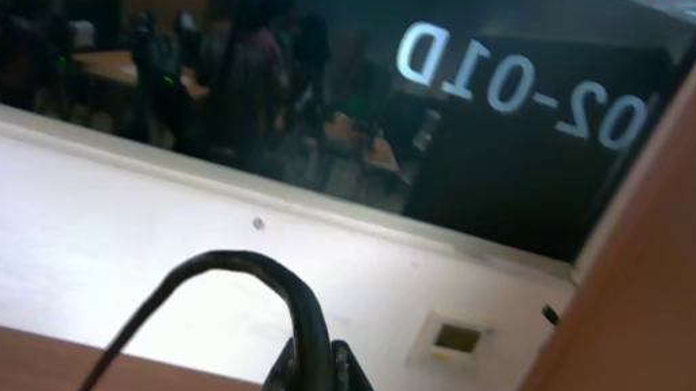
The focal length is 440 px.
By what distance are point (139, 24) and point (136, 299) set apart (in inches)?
17.91

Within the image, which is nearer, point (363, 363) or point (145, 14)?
point (145, 14)

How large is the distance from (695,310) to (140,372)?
87.7 centimetres

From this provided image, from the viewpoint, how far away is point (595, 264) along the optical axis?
0.799m

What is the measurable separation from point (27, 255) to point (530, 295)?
877 mm

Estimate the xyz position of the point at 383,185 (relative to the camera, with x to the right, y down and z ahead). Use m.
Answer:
(0.060, -0.017, 0.761)

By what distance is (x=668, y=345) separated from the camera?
0.642 m

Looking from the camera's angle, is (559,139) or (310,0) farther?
(559,139)

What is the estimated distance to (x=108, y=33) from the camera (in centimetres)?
63.9

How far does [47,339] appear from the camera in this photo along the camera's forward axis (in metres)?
0.753

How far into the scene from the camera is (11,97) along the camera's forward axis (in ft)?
2.158

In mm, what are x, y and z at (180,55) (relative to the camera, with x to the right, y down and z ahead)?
(-258, -214, 660)

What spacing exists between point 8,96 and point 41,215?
0.193 meters

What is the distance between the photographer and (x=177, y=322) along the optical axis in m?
0.766

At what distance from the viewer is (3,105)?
66.0 cm

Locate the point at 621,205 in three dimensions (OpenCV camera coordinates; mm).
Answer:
(478, 18, 793)

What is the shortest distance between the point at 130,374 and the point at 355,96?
0.623 metres

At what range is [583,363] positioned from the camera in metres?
0.767

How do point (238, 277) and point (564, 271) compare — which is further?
point (564, 271)

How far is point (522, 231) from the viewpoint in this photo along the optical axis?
82.0cm

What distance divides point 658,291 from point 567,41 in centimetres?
40.6
